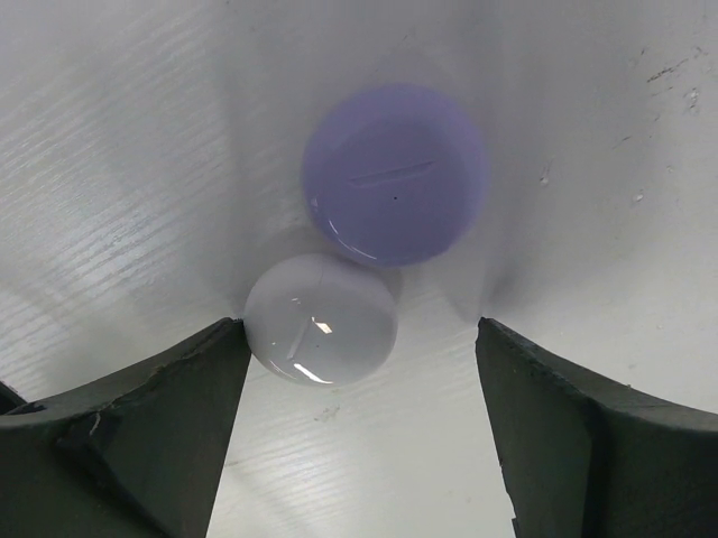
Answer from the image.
How far into the scene is the open charging case located at <393, 175>, counting from the camera? No need to be exact. Estimated at 0.11m.
What's farther from the viewpoint: the spot at pixel <416, 288> or the spot at pixel <628, 84>? The spot at pixel <416, 288> sits farther back.
Say which is more distant from the camera: the spot at pixel <42, 337> or the spot at pixel <120, 240>. The spot at pixel <42, 337> is more distant.
How much distance separates the camera from the spot at pixel <47, 187>? No need to be exact. I'd estimate 0.13m.
